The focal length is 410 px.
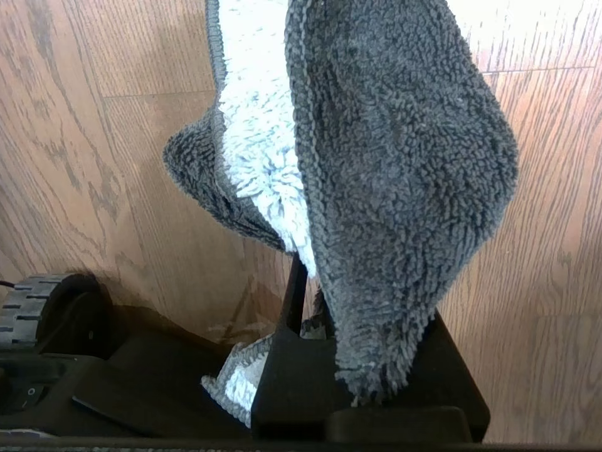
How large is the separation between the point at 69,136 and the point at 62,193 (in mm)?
73

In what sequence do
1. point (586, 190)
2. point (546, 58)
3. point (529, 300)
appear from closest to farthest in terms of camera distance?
point (546, 58), point (586, 190), point (529, 300)

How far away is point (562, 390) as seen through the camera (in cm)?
57.2

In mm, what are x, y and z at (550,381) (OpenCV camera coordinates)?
(358, 224, 567)

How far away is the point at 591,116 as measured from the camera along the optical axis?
1.359 ft

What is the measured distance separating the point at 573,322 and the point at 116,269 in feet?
1.98

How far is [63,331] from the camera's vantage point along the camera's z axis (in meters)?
0.45

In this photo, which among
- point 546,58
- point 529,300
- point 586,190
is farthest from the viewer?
point 529,300

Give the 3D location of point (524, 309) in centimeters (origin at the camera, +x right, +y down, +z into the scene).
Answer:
(29.3, 10.9, 52.0)

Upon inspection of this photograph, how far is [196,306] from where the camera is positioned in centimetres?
54.1

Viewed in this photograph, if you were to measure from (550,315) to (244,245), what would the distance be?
1.353 feet

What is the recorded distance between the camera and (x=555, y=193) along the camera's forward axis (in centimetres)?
45.1

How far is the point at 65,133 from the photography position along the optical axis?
1.470 ft

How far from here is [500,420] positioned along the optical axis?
1.984 ft

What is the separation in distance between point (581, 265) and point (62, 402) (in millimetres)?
570

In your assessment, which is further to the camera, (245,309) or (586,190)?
(245,309)

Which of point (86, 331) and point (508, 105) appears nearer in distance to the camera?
point (508, 105)

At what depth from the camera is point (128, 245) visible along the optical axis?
506 millimetres

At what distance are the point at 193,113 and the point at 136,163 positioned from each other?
90 mm

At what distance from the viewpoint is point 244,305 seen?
53.6cm

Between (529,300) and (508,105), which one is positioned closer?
(508,105)

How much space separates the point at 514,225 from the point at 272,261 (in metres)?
0.29

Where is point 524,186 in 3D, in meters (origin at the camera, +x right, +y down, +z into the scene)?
(0.253, -0.046, 0.449)
